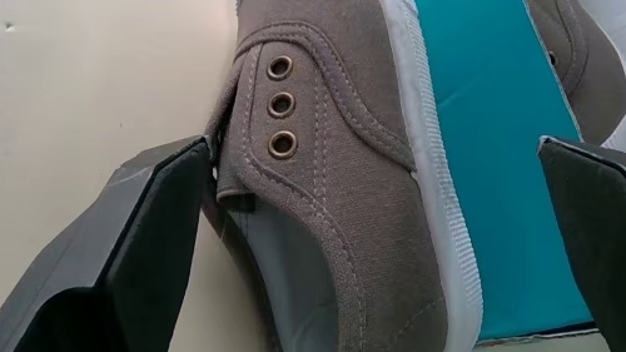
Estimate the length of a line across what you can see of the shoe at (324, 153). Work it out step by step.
Actual size ≈ 5.8 cm
Opposite edges: (217, 179), (439, 126)
Apparent size = √((439 - 217)² + (179 - 126)²) = 228 px
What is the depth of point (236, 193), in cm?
12.1
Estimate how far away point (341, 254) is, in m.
0.11
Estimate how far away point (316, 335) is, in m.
0.12
